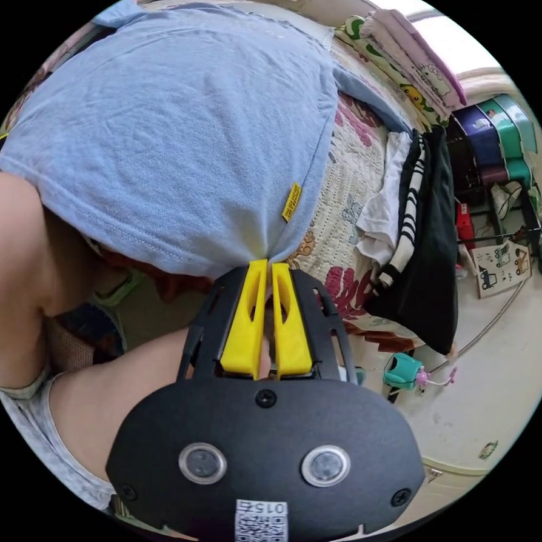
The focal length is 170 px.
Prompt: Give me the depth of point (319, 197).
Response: about 22.9 cm

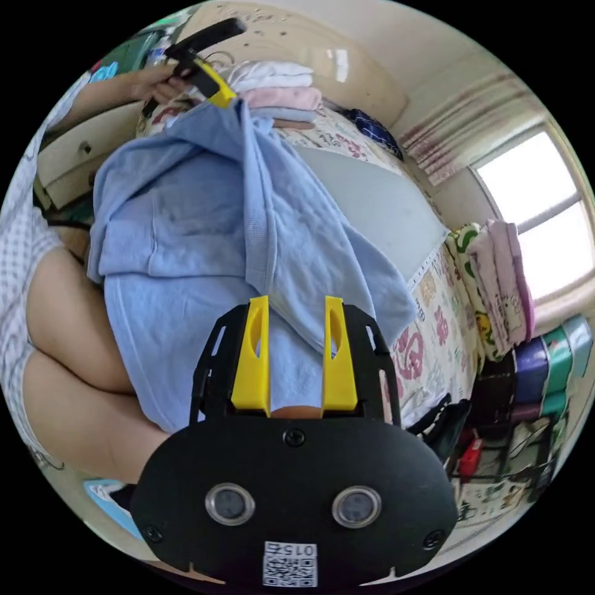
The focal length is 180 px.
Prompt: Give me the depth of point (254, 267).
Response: about 24.1 cm

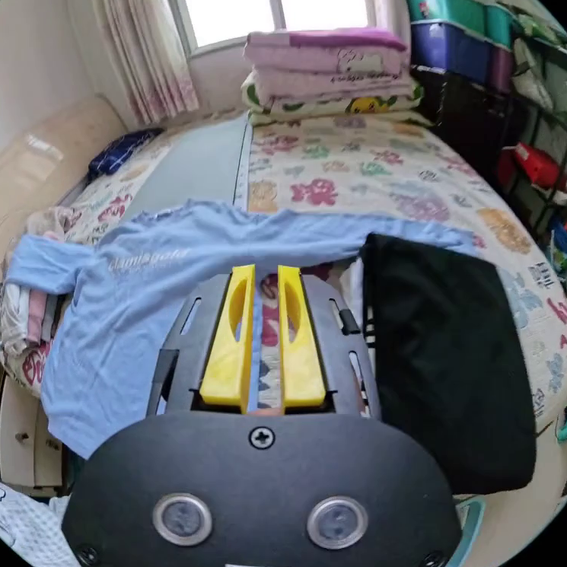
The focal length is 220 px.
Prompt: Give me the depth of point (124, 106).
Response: about 135.8 cm

